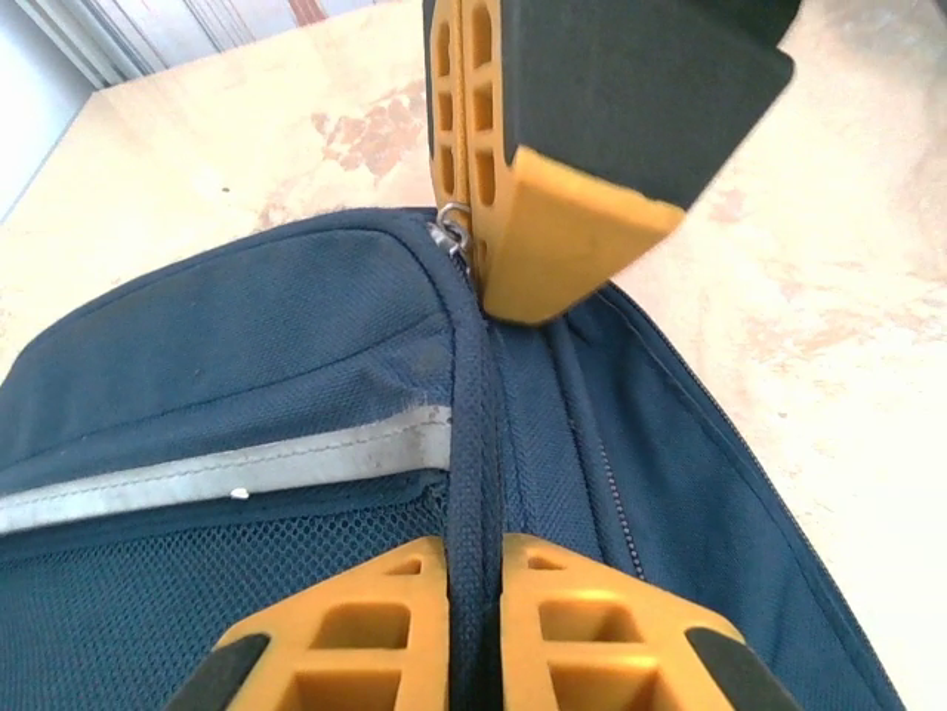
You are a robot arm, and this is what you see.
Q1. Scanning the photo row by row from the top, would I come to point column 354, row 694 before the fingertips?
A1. no

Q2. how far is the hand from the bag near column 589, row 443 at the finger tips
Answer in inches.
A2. ~2.1 inches

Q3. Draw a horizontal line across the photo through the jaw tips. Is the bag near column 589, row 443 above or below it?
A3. above

